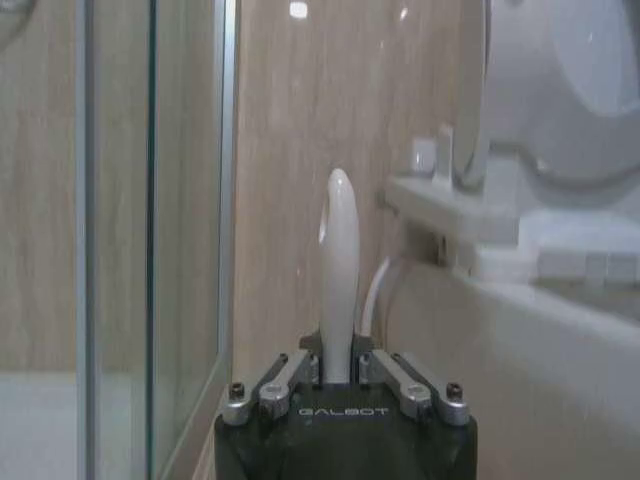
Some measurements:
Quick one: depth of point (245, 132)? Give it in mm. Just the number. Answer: 730
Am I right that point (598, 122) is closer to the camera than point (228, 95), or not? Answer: Yes.
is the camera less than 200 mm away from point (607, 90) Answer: No.
